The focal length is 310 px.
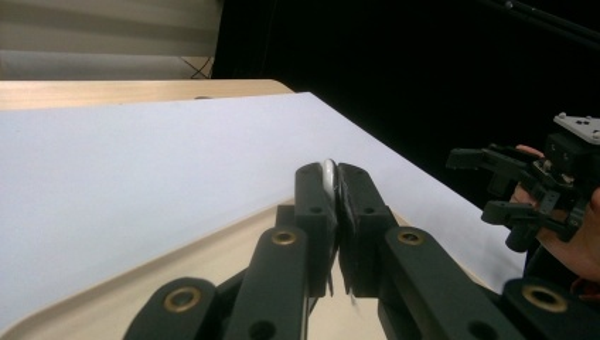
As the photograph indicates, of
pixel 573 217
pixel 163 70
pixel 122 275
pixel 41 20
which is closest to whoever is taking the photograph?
pixel 122 275

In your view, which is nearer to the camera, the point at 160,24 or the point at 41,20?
the point at 41,20

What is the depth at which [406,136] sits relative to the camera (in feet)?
3.700

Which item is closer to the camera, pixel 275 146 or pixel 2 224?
pixel 2 224

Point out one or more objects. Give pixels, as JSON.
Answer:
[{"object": "spoon", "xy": [329, 170]}]

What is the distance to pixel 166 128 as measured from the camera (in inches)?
15.01

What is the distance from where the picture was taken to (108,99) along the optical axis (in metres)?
0.420

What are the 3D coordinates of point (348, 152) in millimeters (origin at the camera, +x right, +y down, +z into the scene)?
(81, -30, 517)

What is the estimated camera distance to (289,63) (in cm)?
146.5

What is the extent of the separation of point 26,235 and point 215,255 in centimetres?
13.4

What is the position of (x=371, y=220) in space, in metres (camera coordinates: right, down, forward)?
(0.018, 0.013, 0.077)

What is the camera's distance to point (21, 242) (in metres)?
0.214

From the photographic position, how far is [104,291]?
0.203 m

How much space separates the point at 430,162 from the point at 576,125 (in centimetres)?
80.4

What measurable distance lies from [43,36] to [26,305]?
1.396m

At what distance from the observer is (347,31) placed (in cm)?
122.7

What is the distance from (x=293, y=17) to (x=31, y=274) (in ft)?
4.668

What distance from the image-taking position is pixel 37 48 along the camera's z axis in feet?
3.842
